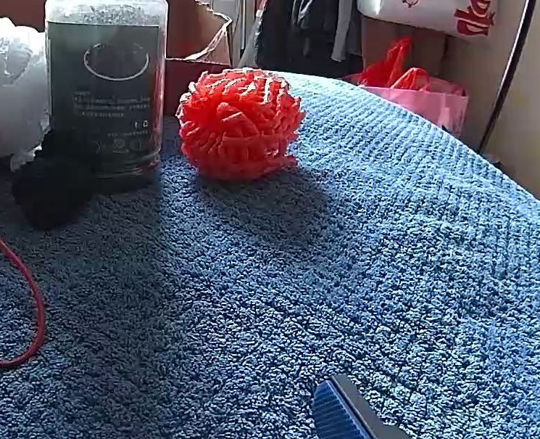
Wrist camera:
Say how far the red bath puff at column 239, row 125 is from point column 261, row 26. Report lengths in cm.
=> Around 102.4 centimeters.
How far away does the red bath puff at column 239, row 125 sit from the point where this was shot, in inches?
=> Around 8.1 inches.
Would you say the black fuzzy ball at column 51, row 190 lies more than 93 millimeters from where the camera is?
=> Yes.
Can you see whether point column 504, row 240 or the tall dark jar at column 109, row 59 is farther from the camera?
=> Point column 504, row 240.
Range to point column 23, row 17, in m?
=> Around 0.450 meters.
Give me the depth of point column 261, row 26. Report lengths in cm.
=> Around 111.9 centimeters.
